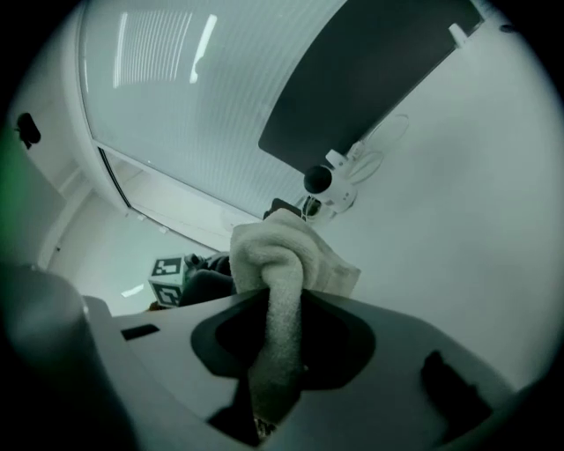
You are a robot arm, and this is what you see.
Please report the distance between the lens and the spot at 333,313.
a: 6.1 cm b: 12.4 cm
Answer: a
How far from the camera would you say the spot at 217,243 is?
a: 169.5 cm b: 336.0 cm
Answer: a
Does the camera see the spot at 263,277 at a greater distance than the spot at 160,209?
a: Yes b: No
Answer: b
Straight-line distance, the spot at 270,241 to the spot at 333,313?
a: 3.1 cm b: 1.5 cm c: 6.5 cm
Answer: c
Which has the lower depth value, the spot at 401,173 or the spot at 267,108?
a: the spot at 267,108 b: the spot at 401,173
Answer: b
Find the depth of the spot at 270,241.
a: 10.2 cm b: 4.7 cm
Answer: a
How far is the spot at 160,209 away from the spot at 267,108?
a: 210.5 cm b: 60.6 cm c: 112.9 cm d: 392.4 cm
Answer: a
